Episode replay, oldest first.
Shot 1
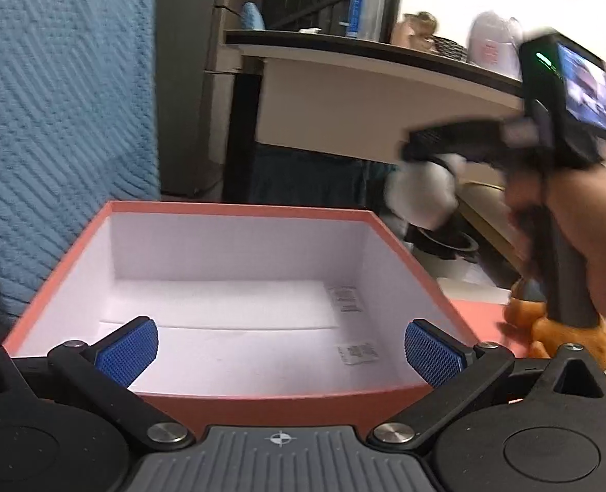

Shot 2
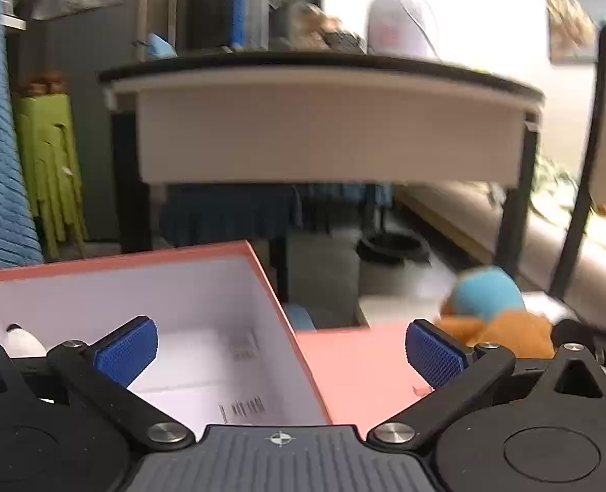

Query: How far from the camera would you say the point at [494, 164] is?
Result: 24.7 in
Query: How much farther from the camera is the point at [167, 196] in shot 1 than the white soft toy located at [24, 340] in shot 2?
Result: 62.1 in
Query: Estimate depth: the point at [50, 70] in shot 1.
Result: 9.5 in
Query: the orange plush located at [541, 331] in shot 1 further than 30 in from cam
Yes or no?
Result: no
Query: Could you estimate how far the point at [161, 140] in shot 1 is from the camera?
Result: 69.4 in
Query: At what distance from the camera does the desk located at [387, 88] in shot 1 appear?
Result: 22.9 in
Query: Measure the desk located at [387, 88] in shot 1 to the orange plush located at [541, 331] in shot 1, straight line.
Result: 16.9 in
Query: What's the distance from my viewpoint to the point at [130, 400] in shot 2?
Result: 2.7 in
